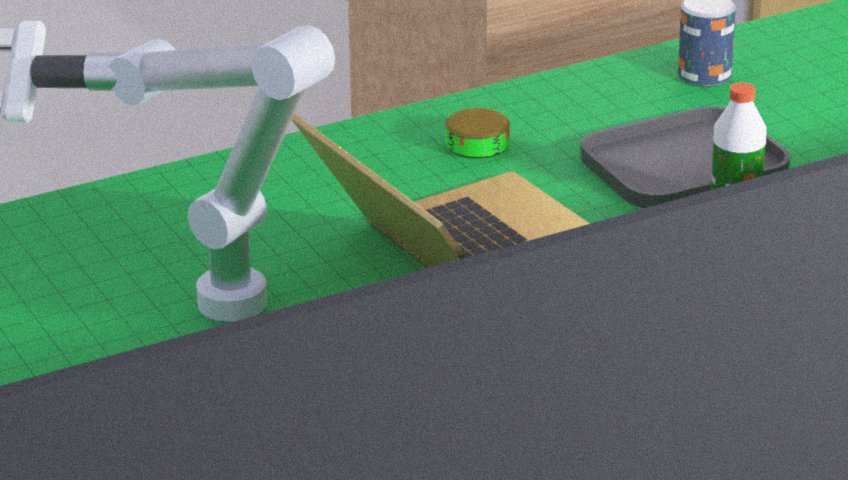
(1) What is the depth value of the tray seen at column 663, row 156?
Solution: 315 centimeters
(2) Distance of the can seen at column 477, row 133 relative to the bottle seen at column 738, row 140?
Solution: 38 centimeters
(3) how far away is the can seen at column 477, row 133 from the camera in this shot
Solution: 314 centimeters
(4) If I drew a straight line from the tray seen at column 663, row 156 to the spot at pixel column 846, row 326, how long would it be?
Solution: 45 centimeters
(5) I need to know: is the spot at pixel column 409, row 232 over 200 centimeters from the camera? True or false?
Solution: true
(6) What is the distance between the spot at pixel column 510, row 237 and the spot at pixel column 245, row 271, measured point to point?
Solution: 35 centimeters
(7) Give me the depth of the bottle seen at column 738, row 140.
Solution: 293 centimeters
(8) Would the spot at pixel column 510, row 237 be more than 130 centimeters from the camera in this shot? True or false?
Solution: true
